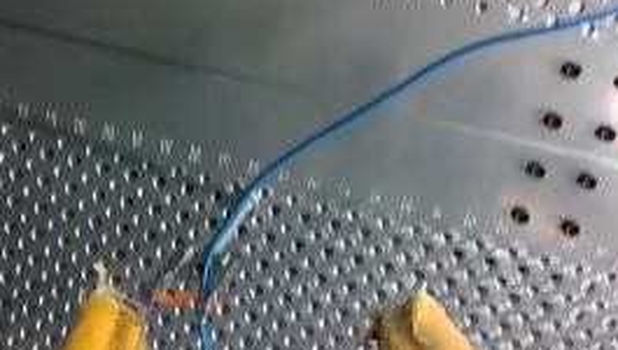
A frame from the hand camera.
What is the depth value of point (45, 115)?
458 mm.
What is the depth value of point (110, 75)?
448 mm.
What is the depth value of point (378, 96)?
433 mm.
What is the depth value of point (29, 274)?
487 mm.
What is the depth value of point (605, 250)?
443 mm.
What is the depth value of point (236, 262)?
469 mm.
Where along the depth axis is point (201, 222), counting from the camera?
465 mm.
